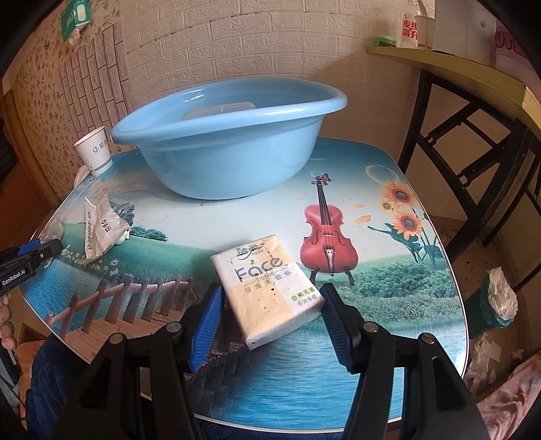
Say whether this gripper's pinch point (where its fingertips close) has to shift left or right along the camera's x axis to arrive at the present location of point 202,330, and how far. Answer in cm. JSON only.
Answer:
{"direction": "left", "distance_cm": 3.0}

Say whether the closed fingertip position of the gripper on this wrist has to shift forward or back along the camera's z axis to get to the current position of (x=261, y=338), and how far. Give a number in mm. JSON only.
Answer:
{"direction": "back", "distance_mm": 37}

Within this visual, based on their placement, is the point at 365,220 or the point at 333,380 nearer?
the point at 333,380

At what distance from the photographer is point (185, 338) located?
68mm

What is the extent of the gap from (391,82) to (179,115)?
637 mm

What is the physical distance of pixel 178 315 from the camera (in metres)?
0.123

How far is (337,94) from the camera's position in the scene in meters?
0.160

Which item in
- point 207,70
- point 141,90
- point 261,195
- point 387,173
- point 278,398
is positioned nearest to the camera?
point 278,398

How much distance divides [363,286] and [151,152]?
7.58 inches

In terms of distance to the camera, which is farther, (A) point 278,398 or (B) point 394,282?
(B) point 394,282

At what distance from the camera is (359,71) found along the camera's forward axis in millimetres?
457

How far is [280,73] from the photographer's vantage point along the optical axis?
20.16 inches

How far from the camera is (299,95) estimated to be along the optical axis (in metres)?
0.236

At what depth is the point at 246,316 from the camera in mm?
97

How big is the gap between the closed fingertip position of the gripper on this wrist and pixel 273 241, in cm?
3.1

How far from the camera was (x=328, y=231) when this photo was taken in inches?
6.69

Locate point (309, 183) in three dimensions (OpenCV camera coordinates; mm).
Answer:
(41, -53, 216)

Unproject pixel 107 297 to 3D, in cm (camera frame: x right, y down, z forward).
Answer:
(-13.9, 5.5, 12.8)

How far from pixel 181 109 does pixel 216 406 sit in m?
0.342

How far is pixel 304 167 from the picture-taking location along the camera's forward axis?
0.781ft

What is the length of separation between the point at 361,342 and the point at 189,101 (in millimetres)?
344

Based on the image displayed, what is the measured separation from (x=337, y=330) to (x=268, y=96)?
1.018 ft

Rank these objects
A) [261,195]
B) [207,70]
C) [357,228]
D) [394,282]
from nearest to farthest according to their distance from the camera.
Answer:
1. [394,282]
2. [357,228]
3. [261,195]
4. [207,70]

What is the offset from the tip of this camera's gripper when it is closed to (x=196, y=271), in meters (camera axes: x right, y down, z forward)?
(-0.057, -0.007, 0.017)

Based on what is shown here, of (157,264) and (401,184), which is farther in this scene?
(401,184)

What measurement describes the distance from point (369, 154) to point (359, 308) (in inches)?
9.31

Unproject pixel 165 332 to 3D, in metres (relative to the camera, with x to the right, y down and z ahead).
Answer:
(-0.042, 0.040, 0.068)
